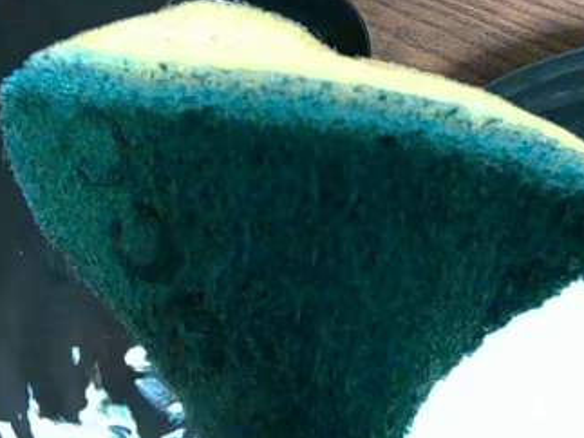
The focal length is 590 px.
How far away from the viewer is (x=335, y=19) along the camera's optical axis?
0.215m

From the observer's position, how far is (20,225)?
237 mm

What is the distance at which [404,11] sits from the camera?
0.249m

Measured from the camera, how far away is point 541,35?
0.843 ft

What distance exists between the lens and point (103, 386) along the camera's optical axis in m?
0.247

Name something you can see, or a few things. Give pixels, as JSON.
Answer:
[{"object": "green sponge", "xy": [319, 274]}]

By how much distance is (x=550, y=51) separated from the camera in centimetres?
25.9

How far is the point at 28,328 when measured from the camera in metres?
0.241

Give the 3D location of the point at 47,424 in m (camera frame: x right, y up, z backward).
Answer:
(-0.101, -0.085, -0.246)

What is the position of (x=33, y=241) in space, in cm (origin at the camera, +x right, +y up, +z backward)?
(-10.4, -0.9, -23.8)

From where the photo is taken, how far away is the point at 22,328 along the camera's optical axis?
9.49 inches
